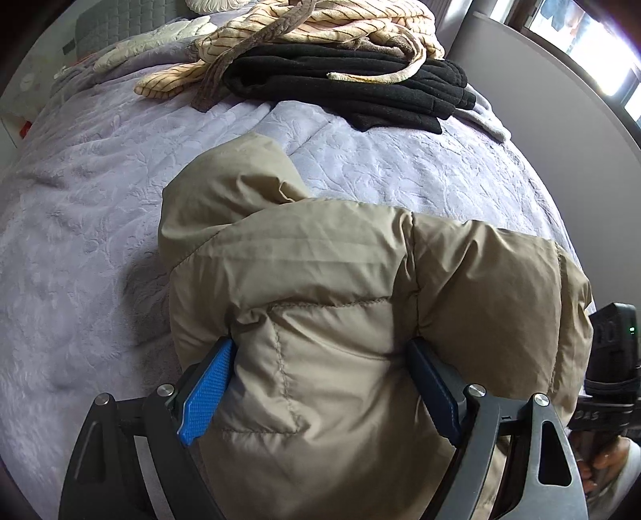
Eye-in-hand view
point <196, 199> range from camera (cm) ... 13.8
depth of point <250, 315> (cm) ... 10.6
point <179, 207> depth (cm) ... 13.9
range to point <324, 320> (cm) ... 10.6
point <283, 396> distance from lens (cm) ... 9.4
